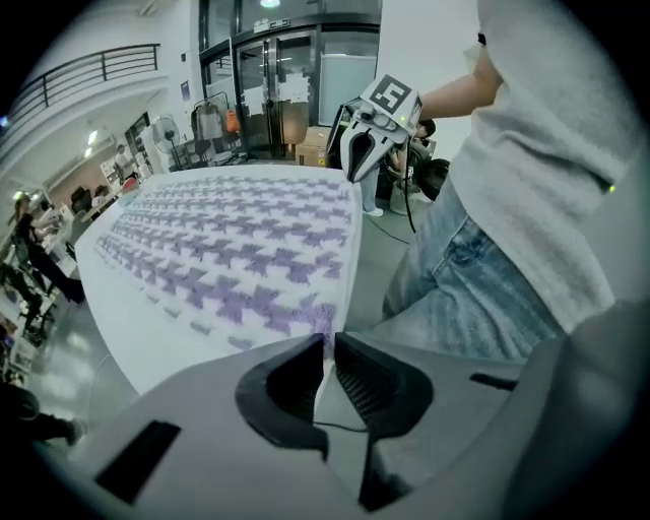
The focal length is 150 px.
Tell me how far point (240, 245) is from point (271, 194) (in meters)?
0.13

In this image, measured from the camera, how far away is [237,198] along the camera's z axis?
24.7 cm

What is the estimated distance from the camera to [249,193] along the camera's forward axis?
0.849ft

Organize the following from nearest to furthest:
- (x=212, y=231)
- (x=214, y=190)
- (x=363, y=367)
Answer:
(x=363, y=367) < (x=212, y=231) < (x=214, y=190)

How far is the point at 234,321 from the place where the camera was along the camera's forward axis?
0.12 metres

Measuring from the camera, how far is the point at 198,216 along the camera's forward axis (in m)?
0.21

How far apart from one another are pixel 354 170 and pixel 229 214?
0.23 meters

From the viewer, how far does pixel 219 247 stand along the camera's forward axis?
17.0 centimetres

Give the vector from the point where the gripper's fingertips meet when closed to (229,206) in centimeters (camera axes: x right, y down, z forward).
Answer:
(-17.3, -14.9, 12.0)

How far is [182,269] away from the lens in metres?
0.14

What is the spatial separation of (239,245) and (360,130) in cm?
28.3

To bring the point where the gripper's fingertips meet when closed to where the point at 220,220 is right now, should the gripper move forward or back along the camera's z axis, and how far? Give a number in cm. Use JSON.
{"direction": "forward", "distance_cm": 9.4}

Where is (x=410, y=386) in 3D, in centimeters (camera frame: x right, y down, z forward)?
(3.0, 4.4, 4.3)

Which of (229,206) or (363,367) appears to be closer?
(363,367)

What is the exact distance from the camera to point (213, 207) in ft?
0.75

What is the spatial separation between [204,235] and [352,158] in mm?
281

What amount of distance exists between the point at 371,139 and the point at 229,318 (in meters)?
0.34

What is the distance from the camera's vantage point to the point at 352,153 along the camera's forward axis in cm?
25.7

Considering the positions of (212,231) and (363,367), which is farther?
(212,231)

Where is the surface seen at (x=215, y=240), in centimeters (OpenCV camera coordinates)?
(-14.5, -3.0, 17.8)

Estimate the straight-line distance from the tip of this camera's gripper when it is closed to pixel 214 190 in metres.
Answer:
0.36

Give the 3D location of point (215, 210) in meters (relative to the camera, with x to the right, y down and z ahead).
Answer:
(-0.186, -0.088, 0.222)

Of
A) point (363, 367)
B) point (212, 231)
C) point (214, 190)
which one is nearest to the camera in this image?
point (363, 367)

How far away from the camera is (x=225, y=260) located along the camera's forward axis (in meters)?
0.16

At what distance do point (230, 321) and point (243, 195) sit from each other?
23.2cm
